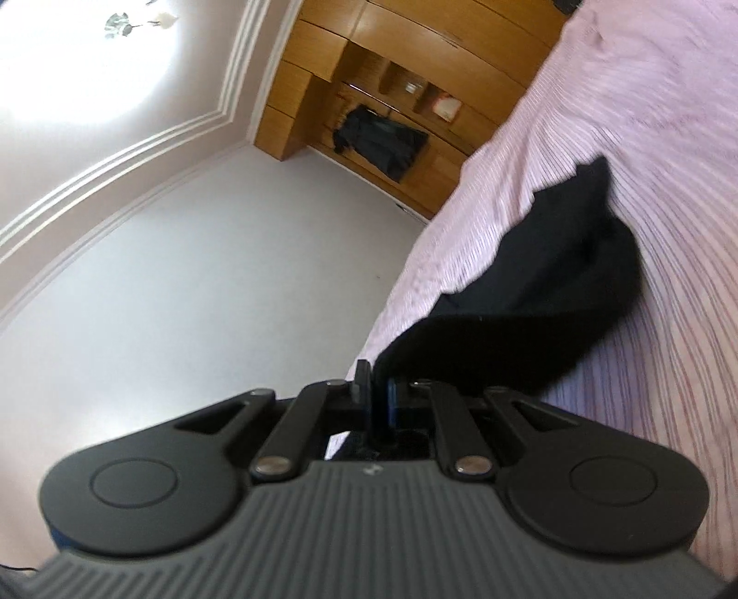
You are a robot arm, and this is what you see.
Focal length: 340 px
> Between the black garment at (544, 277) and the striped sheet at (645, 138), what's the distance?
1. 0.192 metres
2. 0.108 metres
1
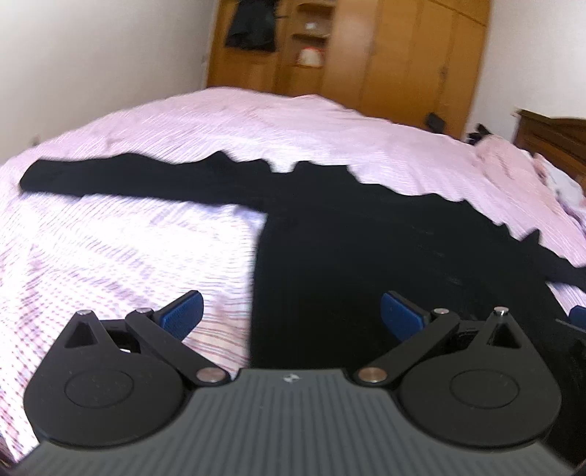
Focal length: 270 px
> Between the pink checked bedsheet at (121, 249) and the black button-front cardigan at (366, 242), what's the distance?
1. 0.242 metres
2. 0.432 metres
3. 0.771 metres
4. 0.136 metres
1
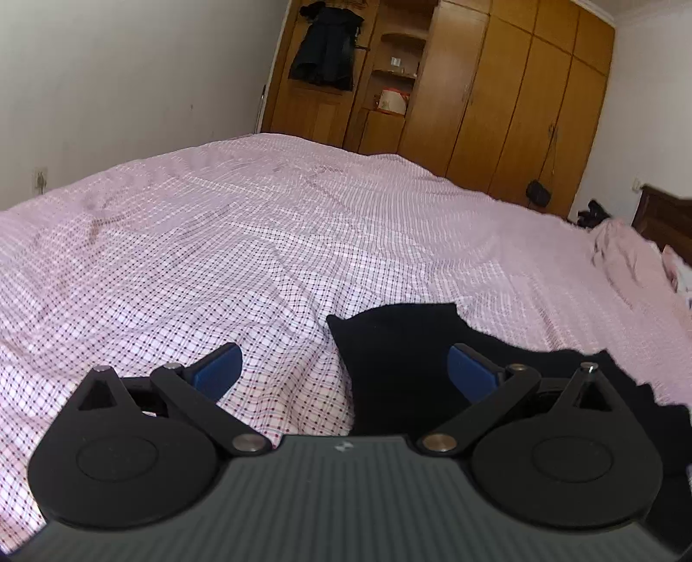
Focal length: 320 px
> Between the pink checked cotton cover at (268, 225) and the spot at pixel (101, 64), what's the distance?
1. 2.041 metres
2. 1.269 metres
1
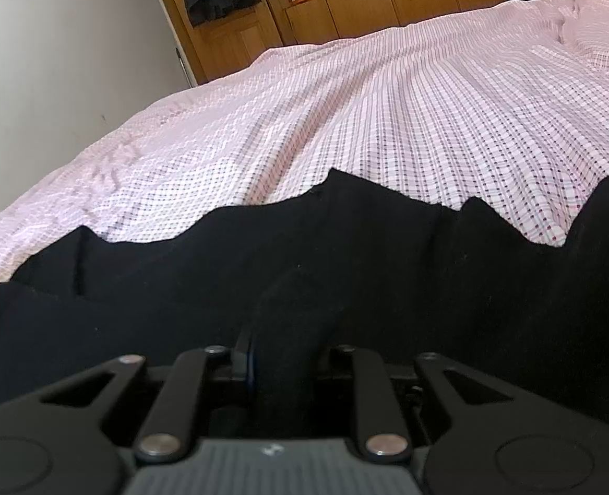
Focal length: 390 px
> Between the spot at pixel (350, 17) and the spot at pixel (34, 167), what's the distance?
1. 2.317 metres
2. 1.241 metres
1
